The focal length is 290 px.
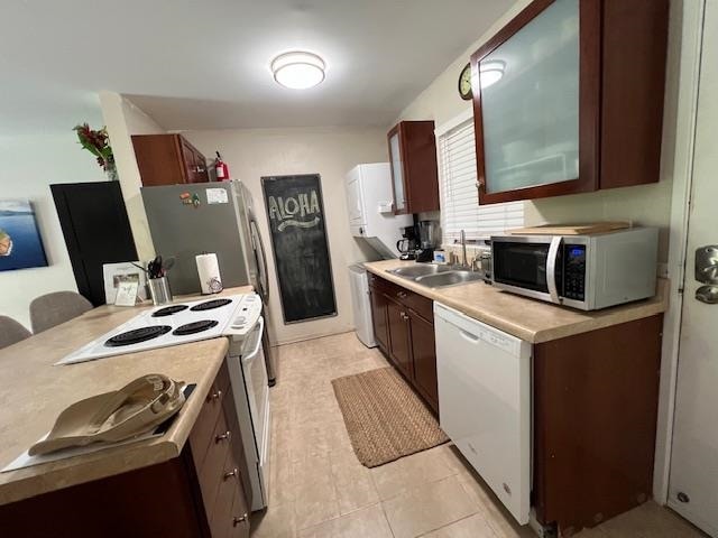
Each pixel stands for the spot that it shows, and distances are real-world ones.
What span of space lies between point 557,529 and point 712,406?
730 millimetres

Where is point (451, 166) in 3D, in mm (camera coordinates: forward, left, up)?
(2402, -768, 852)

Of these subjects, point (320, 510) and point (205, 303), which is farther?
point (205, 303)

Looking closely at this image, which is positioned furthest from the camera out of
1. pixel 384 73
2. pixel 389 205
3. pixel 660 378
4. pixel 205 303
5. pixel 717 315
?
pixel 389 205

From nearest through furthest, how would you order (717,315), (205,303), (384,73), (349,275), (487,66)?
(717,315) → (487,66) → (205,303) → (384,73) → (349,275)

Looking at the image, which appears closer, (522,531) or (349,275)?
(522,531)

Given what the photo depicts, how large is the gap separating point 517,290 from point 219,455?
135 centimetres

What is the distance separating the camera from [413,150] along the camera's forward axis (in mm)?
2473

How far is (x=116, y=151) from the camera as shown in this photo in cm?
213

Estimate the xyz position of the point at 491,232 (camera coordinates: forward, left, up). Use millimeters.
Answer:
(2066, -949, 260)

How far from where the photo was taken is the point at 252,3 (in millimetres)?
1354

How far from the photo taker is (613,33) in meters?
0.93

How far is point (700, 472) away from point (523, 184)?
131 centimetres

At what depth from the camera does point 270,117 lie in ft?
9.06

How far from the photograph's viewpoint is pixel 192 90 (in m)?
2.12

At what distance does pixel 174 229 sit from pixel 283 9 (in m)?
1.54

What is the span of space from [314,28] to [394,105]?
1.43 metres

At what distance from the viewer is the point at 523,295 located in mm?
1315

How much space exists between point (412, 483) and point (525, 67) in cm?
201

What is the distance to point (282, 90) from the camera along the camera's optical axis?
2234 millimetres

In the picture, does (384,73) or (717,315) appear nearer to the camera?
(717,315)

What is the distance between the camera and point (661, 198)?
1100 millimetres

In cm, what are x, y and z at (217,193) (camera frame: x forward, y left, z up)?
(213, 105, 56)
